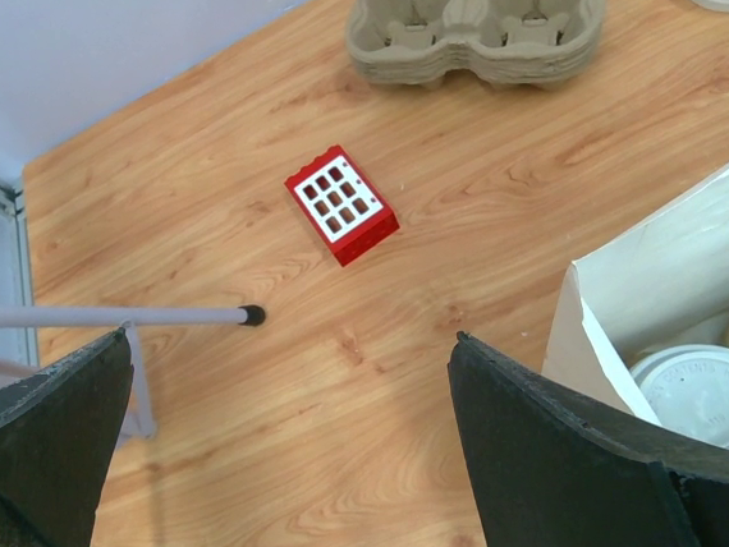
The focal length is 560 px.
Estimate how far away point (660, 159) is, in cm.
44.2
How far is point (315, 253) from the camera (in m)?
0.524
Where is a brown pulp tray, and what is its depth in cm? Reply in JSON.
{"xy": [505, 24], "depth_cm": 49.9}
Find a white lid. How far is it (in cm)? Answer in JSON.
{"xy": [724, 399], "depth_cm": 27.2}
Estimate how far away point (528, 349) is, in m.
0.424
